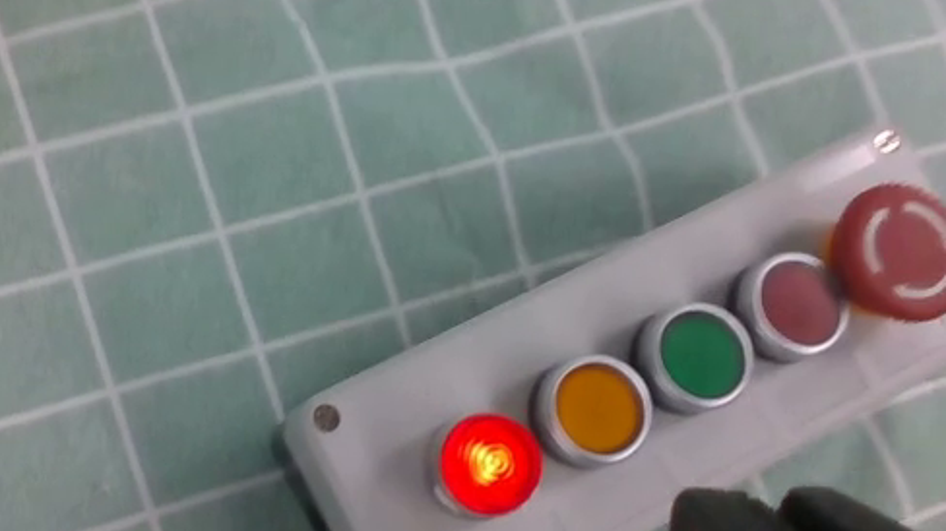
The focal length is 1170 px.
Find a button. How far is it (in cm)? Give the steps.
Pixel: (888, 247)
Edge pixels: (887, 185), (887, 314)
Apparent size = 314 - 185 = 129 px
Physical size ≈ 3.6 cm
Distance = focal length · physical size / apparent size = 1170 · 3.6 / 129 = 32.7 cm
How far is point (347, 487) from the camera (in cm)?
29.6
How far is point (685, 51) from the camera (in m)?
0.416
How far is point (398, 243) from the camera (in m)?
0.381
